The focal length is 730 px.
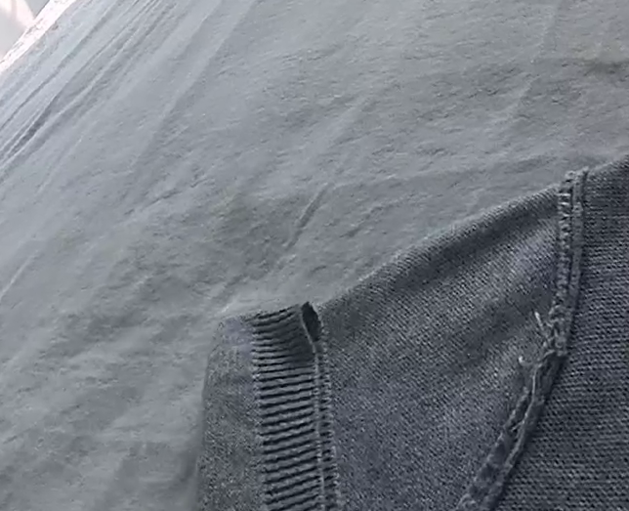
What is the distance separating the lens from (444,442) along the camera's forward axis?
7.27 inches

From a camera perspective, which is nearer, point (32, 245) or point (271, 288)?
point (271, 288)

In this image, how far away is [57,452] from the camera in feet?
0.968

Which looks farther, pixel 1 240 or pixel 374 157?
pixel 1 240

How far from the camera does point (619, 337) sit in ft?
0.570

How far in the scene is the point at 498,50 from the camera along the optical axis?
292 mm

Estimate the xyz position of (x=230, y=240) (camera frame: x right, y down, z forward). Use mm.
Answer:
(-37, -7, 319)

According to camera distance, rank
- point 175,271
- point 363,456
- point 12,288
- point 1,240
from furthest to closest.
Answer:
point 1,240 → point 12,288 → point 175,271 → point 363,456

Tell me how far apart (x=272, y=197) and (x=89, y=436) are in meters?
0.129

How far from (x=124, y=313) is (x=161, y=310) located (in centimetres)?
2.8

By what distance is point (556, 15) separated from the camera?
0.284 meters

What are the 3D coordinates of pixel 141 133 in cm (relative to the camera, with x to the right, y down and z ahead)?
(-11.1, -8.3, 46.6)

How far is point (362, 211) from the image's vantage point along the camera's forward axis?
27.3 centimetres

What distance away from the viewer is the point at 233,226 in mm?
324

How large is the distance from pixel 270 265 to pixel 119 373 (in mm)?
84

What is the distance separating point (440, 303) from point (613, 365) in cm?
6.0

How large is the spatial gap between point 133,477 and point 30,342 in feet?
0.511

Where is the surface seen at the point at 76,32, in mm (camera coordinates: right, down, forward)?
(-282, -288, 845)

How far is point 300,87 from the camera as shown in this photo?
372 mm

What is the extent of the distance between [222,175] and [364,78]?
85mm

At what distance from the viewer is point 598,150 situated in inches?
8.82

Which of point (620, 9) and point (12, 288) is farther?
point (12, 288)

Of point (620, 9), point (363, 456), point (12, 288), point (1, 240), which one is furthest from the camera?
point (1, 240)
